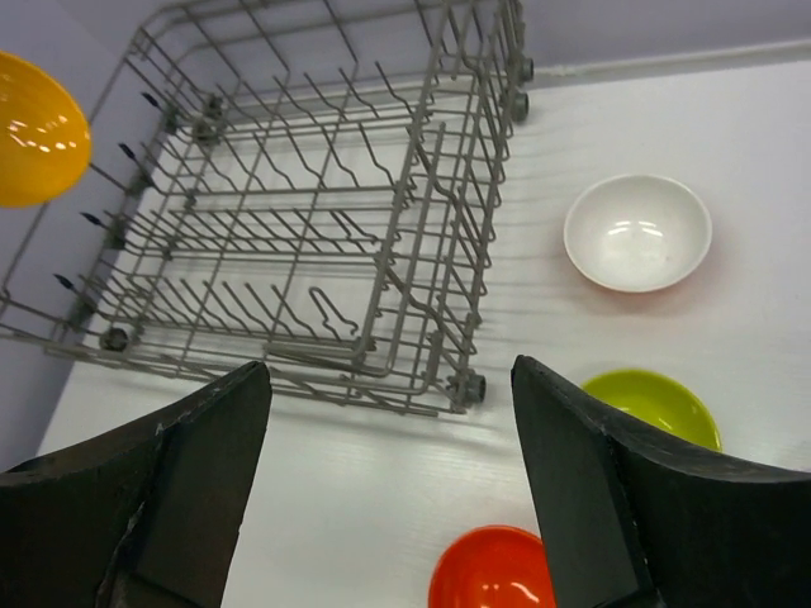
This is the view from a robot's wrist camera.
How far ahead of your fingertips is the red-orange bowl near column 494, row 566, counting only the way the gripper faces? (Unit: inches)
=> about 0.5 in
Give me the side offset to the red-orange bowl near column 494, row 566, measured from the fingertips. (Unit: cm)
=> 7.3 cm to the right
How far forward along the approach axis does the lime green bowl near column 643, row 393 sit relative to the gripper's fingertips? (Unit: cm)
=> about 12.2 cm
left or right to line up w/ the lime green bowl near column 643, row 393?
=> right
